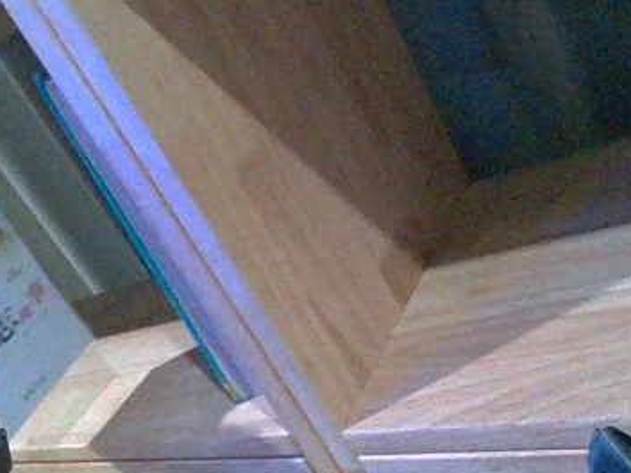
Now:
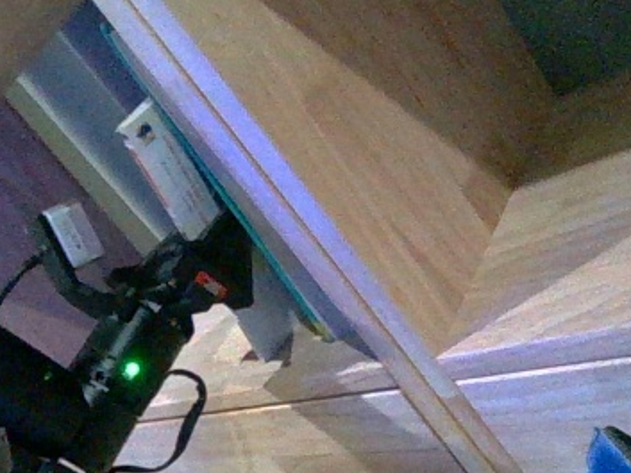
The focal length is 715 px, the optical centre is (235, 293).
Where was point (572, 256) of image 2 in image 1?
[475, 344]
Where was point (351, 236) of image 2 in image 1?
[269, 308]
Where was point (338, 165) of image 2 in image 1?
[263, 237]
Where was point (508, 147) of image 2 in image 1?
[423, 227]
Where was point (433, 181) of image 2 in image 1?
[351, 257]
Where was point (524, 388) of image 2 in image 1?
[421, 469]
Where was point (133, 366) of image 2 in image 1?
moved
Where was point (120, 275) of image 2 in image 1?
moved
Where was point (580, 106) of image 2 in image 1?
[491, 193]
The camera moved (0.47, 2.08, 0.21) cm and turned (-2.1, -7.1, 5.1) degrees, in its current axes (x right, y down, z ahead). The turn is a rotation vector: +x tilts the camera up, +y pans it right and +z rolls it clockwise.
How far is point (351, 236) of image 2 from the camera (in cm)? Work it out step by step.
Same point in image 1: (269, 308)
Lens distortion: small
Without the rotation = (269, 308) rotated by (2.1, 7.1, -5.1) degrees = (359, 275)
Disparity in y = 275 - 236 = 39 px
Pixels from centre = 275 - 293 = -18 px
Depth = (focal length * move down - pixels from centre * move ahead) / disparity = (715 * 2.08 - (-18) * 0.21) / 39 = (1487.2 - (-3.78)) / 39 = 1490.98 / 39 = 38.2 cm
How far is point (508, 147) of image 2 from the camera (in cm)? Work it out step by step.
Same point in image 1: (423, 227)
Lens distortion: small
Without the rotation = (423, 227) rotated by (2.1, 7.1, -5.1) degrees = (514, 176)
Disparity in y = 176 - 147 = 29 px
Pixels from centre = 176 - 293 = -117 px
Depth = (focal length * move down - pixels from centre * move ahead) / disparity = (715 * 2.08 - (-117) * 0.21) / 29 = (1487.2 - (-24.57)) / 29 = 1511.77 / 29 = 52.1 cm
